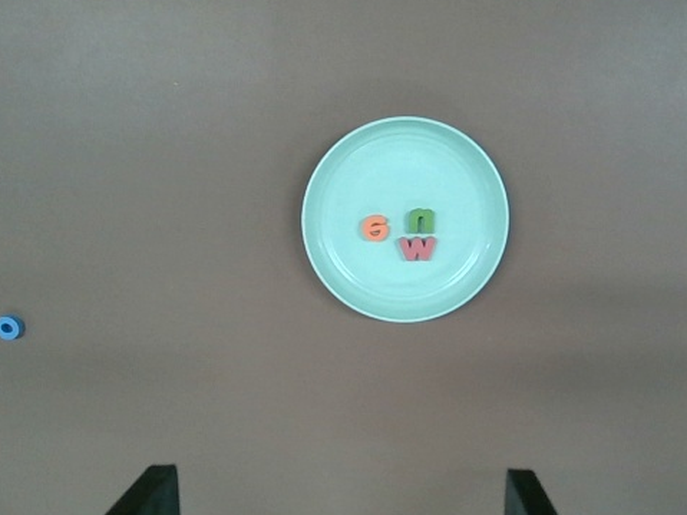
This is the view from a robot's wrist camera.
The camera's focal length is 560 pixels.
Prompt: So how far is the green plate at (352,164) from point (531,333)? [centimeters] Leave out the unit.
Response: 25.7

Prompt: How far off is the green plate at (352,164) from whoever took this picture? [centimeters] Leave out the unit.
Response: 54.3

Prompt: Please estimate how far point (667,428) lies from point (605,234). [centimeters] Leave out the unit.
Response: 23.6

Prompt: Report the depth value at point (531,333). [centimeters] Leave out the unit.
Response: 57.2

Prompt: Point (481,412) — depth? [centimeters] Leave out the unit.
Response: 59.3

